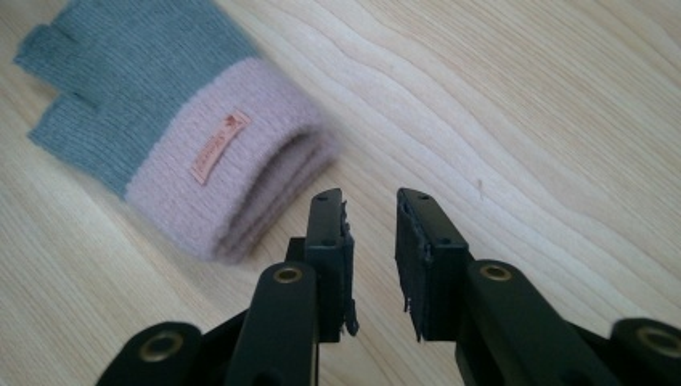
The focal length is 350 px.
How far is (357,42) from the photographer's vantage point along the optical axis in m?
0.19

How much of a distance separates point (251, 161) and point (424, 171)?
3.39 inches

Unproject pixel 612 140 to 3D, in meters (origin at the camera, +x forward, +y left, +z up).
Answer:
(0.175, -0.138, 0.026)

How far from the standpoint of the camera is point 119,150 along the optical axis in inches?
6.56

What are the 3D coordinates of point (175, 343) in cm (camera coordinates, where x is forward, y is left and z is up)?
(5.6, 2.7, -2.4)

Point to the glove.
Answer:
[163,121]

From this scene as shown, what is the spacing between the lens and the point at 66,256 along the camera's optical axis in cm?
16.9

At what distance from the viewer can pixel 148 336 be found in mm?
58

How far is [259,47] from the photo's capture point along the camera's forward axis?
190 mm

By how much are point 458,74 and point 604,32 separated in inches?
3.31

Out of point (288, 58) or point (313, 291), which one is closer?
point (313, 291)

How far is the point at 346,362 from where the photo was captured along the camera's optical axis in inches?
6.14

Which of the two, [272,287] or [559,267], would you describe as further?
[559,267]

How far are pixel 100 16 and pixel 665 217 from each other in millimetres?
306

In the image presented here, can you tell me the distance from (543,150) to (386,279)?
0.10 meters

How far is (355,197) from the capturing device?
0.17m

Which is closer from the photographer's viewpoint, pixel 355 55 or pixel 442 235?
pixel 442 235

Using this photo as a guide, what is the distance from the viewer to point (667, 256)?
163mm
